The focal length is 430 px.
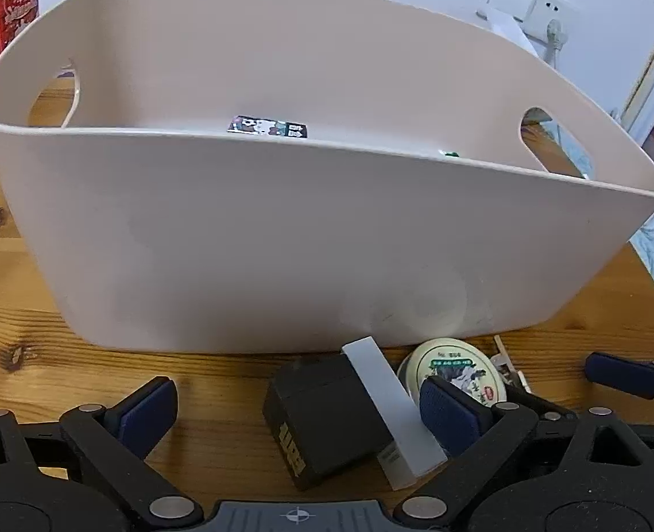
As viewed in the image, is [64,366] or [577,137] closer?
[64,366]

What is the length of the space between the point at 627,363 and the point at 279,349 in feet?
0.637

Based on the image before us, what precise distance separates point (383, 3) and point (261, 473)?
28.5 centimetres

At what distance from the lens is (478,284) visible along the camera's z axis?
0.523ft

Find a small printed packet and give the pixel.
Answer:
(269, 127)

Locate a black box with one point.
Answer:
(323,421)

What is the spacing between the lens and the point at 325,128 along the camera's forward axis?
0.312 metres

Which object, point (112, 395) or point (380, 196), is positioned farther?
point (112, 395)

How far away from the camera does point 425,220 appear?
0.120 metres

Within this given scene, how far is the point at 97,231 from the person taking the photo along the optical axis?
104 mm

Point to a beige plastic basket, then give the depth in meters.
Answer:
[300,226], 0.114 meters

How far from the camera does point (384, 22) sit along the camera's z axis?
26.0 centimetres

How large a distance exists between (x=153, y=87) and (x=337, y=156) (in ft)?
0.725

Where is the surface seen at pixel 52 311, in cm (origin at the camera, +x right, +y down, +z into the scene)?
(-13.2, 2.1, 17.5)

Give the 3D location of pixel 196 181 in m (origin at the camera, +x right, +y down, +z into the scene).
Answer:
(-0.030, -0.020, 0.095)

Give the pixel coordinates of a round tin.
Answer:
[458,373]

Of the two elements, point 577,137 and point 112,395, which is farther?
point 577,137

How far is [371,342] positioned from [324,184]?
0.086m

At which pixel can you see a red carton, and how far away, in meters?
[7, 2], 0.247 meters

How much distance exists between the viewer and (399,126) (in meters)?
0.322

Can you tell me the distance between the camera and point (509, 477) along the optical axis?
0.077 meters

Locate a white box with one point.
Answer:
[386, 404]

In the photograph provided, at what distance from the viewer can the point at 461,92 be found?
0.303 m
